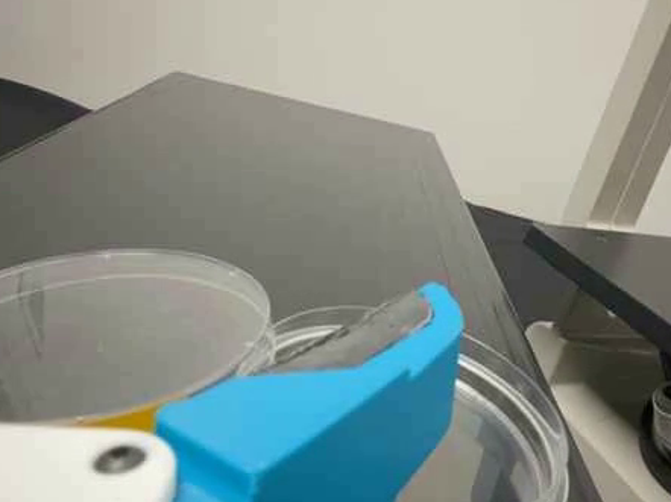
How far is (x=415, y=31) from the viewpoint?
969mm

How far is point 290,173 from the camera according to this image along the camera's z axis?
0.41m

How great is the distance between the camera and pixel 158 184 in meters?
0.34

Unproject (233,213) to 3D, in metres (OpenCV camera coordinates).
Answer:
(-0.051, -0.019, 0.331)

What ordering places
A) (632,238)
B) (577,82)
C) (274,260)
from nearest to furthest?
(274,260) < (632,238) < (577,82)

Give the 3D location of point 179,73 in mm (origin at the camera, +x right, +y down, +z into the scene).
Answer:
(-143, -164, 611)

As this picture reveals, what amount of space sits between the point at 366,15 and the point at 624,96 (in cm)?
65.3

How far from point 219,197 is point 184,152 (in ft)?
0.23

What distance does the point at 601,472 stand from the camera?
0.33m

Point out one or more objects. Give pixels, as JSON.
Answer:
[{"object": "clear lid", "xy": [500, 463]}, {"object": "petri dish", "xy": [76, 326]}]

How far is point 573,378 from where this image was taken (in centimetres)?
37.4

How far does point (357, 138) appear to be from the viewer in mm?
534

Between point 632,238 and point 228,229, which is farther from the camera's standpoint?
point 632,238

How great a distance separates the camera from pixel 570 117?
1.00 metres

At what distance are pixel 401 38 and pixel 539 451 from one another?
870 mm

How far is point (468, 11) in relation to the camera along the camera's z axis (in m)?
0.95

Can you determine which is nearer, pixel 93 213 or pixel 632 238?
pixel 93 213
